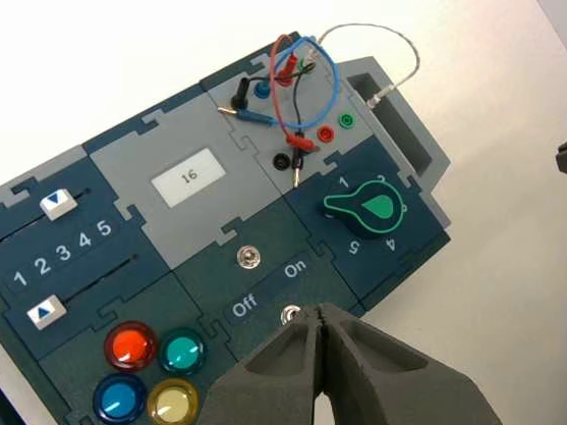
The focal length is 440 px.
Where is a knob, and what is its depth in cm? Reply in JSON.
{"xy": [364, 209], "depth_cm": 33.2}
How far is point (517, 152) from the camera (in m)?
0.513
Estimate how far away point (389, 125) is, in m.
0.396
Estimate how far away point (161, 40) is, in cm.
40.1
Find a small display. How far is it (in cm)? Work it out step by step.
Location: (188, 176)
Edges: (161, 194), (216, 161)
Size in the image = sqrt((216 - 161)^2 + (194 - 161)^2) = 64 px
Physical size: about 4.8 cm
Distance = focal length * physical size / size in the image = 440 * 4.8 / 64 = 33.0 cm
